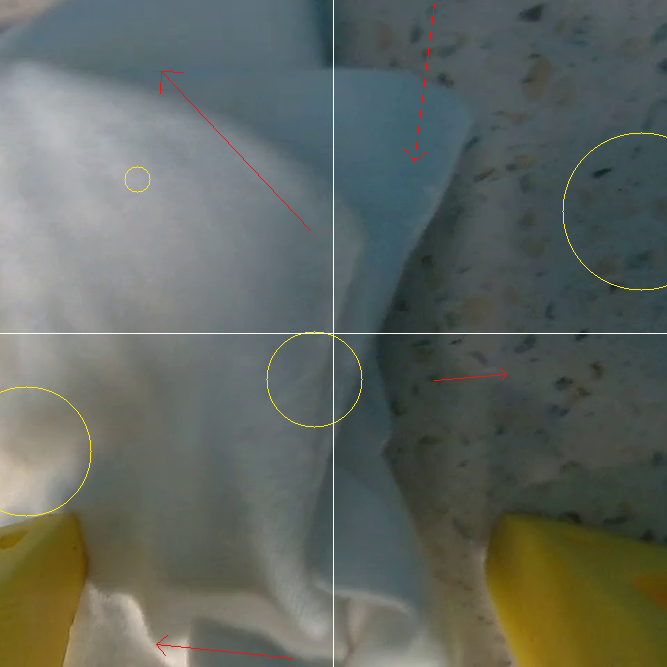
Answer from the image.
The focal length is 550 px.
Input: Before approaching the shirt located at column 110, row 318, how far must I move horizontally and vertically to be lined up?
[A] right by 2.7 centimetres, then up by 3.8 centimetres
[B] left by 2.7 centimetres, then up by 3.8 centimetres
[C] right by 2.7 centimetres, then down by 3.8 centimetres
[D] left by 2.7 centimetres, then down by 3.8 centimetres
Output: B
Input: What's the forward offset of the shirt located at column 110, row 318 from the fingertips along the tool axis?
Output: 0.8 centimetres
